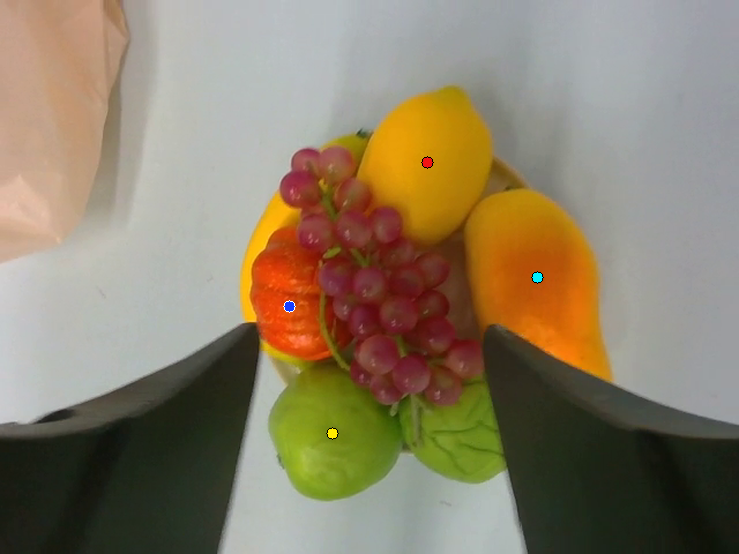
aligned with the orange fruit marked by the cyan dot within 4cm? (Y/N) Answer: N
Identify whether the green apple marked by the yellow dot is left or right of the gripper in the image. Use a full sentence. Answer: With respect to the fingers, the green apple marked by the yellow dot is located on the left.
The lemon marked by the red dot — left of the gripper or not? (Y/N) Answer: N
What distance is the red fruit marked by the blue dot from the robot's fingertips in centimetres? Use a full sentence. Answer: The distance separating the red fruit marked by the blue dot from the fingertips is 10.2cm.
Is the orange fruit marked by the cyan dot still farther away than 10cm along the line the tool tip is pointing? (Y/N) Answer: N
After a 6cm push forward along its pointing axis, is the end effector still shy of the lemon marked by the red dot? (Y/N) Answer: Y
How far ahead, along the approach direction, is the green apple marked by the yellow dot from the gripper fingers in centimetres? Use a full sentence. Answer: The remaining forward travel before the fingers are even with the green apple marked by the yellow dot is 0.8cm.
